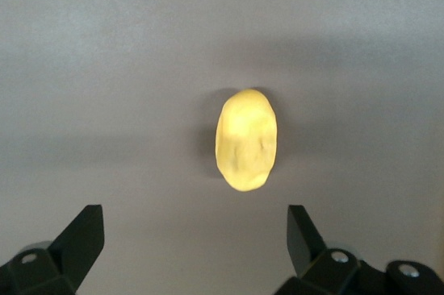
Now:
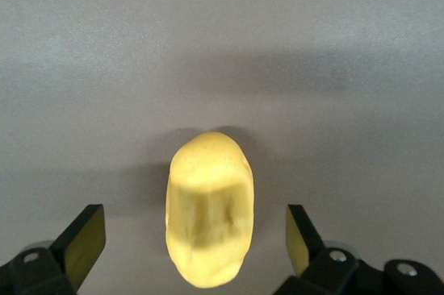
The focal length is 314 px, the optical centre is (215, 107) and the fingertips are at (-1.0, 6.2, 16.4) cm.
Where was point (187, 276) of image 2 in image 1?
[232, 182]
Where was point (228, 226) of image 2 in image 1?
[260, 149]
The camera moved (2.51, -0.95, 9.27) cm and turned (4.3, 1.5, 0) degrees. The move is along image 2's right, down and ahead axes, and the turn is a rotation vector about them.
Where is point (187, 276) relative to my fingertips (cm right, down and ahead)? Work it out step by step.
Same point in image 1: (232, 182)
Lens distortion: small
Without the rotation = (232, 182) rotated by (-4.3, -1.5, 0) degrees = (224, 207)
Shift in y = 207 - 276 = -69 px
Pixels from centre = 207 - 107 = 100 px
Depth = (focal length * move down - pixels from centre * move ahead) / shift = (314 * (-0.95) - 100 * 9.27) / (-69) = (-298.3 - 927) / (-69) = -1225.3 / (-69) = 17.8 cm
Right of the camera = (x - centre x) * depth / focal length = (187 - 215) * 17.8 / 314 = -1.6 cm
Down from the camera = (y - centre y) * depth / focal length = (276 - 107) * 17.8 / 314 = 9.6 cm
From the fingertips = (right, down, depth) - fingertips = (-1.6, 9.6, 17.8) - (-1.0, 6.2, 16.4) = (-0.6, 3.4, 1.4) cm
If I closed now, would that point be between the fingertips? no
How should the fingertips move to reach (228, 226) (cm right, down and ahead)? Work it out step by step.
Same point in image 1: (260, 149)
Lens distortion: small
Without the rotation = (260, 149) rotated by (-4.3, -1.5, 0) degrees = (252, 173)
Shift in y = 173 - 226 = -53 px
Pixels from centre = 173 - 107 = 66 px
Depth = (focal length * move down - pixels from centre * move ahead) / shift = (314 * (-0.95) - 66 * 9.27) / (-53) = (-298.3 - 611.82) / (-53) = -910.12 / (-53) = 17.2 cm
Right of the camera = (x - centre x) * depth / focal length = (228 - 215) * 17.2 / 314 = 0.7 cm
Down from the camera = (y - centre y) * depth / focal length = (226 - 107) * 17.2 / 314 = 6.5 cm
From the fingertips = (right, down, depth) - fingertips = (0.7, 6.5, 17.2) - (-1.0, 6.2, 16.4) = (1.7, 0.3, 0.8) cm
If I closed now, would that point be between the fingertips? maybe
